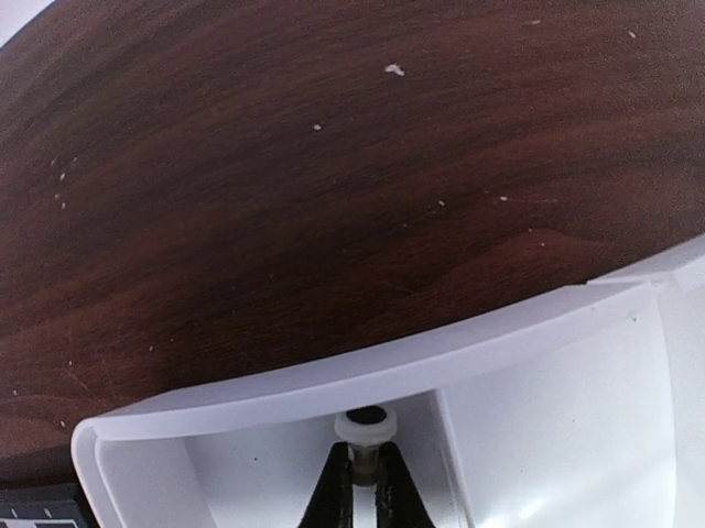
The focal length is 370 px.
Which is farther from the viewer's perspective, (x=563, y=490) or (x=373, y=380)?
(x=563, y=490)

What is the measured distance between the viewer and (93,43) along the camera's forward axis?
0.416ft

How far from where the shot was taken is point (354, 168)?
108mm

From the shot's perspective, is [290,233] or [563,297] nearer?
[563,297]

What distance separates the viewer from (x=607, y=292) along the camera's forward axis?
0.07m

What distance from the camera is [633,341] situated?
93mm

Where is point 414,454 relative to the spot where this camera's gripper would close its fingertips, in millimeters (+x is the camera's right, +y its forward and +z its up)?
(14, 3, 0)

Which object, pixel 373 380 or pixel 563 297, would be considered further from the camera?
pixel 563 297

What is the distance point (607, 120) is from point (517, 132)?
0.04 metres

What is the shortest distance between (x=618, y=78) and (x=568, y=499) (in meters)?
0.15

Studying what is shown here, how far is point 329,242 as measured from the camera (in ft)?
0.35

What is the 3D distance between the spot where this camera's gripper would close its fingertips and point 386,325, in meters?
0.04

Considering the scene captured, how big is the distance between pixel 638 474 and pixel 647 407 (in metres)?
0.03

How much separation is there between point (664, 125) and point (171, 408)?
0.18 metres

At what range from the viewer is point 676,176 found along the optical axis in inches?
3.94

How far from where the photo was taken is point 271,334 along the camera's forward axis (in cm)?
10.5

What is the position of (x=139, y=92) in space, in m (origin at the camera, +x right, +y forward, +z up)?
(-0.086, 0.119, 0.066)

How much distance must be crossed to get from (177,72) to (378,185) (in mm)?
91

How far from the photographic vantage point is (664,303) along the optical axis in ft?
0.30

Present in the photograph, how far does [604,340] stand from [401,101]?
97mm

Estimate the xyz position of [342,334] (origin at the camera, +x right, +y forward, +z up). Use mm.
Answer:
(-5, 103, -21)

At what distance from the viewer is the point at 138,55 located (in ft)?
0.40

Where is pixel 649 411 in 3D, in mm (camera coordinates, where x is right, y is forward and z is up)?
(95, 89, -49)

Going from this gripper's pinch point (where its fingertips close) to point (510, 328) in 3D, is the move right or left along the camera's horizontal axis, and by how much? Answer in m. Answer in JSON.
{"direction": "right", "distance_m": 0.026}

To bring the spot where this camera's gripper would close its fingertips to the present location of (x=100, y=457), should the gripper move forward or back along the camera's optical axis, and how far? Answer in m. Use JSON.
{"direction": "back", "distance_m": 0.027}

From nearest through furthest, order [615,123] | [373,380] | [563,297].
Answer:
[373,380] → [563,297] → [615,123]

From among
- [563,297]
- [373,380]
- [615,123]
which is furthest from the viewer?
[615,123]
